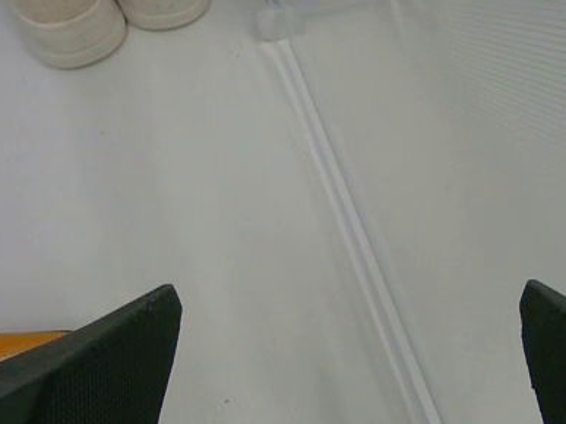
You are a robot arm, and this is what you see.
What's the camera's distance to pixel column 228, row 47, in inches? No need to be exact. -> 20
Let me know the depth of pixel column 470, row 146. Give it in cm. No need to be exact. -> 46
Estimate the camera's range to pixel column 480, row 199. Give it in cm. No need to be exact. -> 44
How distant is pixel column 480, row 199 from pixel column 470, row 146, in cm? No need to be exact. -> 5
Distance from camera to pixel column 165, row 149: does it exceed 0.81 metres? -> No.
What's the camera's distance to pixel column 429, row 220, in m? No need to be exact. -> 0.44
